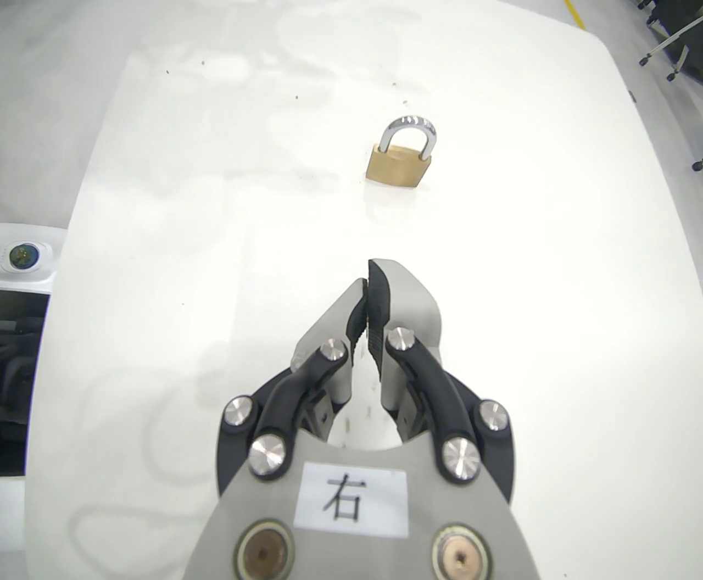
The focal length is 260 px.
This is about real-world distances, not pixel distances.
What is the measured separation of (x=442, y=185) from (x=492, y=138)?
85 millimetres

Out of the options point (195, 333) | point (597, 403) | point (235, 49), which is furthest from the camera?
point (235, 49)

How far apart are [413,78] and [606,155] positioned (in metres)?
0.23

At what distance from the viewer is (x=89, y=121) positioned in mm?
207

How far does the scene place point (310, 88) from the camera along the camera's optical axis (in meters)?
0.24

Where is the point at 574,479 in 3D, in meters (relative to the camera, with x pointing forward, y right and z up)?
(0.175, 0.162, -0.150)

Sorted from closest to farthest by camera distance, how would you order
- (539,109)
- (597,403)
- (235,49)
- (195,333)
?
1. (195,333)
2. (597,403)
3. (235,49)
4. (539,109)

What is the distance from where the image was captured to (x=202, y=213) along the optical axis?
19.4 cm

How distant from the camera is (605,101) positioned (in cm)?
29.9

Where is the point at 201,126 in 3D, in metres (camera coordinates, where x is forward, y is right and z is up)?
(0.215, -0.131, 0.128)

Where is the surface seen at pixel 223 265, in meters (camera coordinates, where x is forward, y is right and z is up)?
(0.185, -0.093, 0.008)

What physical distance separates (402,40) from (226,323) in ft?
1.11

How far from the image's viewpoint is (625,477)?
18.0 cm

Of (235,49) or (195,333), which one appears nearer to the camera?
(195,333)

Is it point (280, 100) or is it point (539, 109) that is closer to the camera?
point (280, 100)

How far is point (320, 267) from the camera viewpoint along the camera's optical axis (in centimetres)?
19.3

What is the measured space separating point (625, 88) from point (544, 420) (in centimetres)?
44.7

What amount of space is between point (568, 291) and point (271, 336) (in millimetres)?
244

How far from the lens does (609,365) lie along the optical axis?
20.4 centimetres

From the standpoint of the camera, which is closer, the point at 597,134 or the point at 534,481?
the point at 534,481

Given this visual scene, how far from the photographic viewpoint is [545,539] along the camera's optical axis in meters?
0.16

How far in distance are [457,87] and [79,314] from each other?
0.39 metres

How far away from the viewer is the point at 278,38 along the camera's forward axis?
256mm
